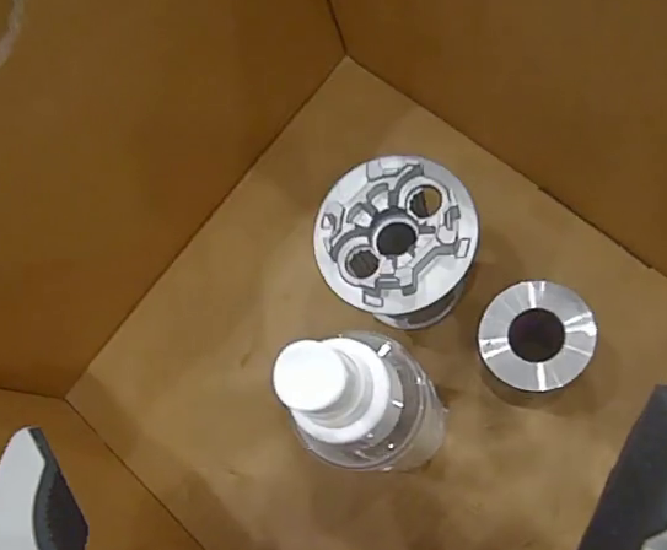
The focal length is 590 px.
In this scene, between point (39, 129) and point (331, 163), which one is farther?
point (331, 163)

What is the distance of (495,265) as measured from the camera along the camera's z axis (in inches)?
10.34

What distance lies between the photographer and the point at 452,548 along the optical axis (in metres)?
0.235

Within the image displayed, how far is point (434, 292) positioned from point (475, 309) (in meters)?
0.056

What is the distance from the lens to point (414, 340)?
0.264 m

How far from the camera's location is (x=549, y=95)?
0.208 m

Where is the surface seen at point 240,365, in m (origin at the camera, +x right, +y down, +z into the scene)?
(-0.046, 0.046, 0.281)

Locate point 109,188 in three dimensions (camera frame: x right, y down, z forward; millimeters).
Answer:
(-90, -31, 247)

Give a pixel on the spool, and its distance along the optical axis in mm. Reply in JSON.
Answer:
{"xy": [396, 238], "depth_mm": 221}

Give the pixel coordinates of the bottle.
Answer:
(362, 426)

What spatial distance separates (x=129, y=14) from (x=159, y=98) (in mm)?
36

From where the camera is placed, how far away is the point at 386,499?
0.811 feet

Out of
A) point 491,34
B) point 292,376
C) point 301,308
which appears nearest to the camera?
point 292,376

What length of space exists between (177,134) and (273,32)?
58mm

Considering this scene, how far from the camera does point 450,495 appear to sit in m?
0.241

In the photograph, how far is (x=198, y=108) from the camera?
0.257 metres

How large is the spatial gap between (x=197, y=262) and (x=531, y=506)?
19.2cm

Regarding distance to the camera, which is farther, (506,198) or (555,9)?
(506,198)

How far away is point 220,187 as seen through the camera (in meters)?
0.297
